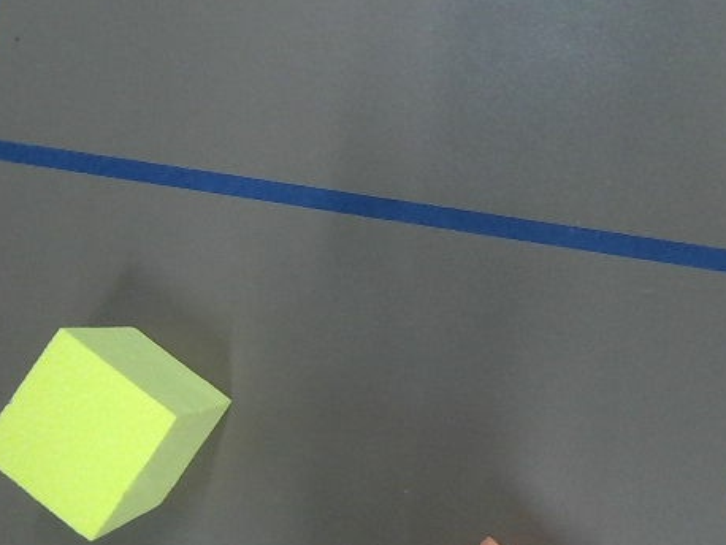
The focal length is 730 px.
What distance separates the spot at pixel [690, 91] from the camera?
Roughly 31.6 cm.
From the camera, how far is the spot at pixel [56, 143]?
Around 36.5 cm.
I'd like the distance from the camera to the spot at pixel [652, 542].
30.7 cm, roughly.
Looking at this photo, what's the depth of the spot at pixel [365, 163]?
33.9 cm from the camera.
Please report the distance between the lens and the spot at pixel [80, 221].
Roughly 36.1 cm.
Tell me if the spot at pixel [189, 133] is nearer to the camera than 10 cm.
Nope.
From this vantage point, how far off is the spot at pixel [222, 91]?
It's about 35.3 cm away.
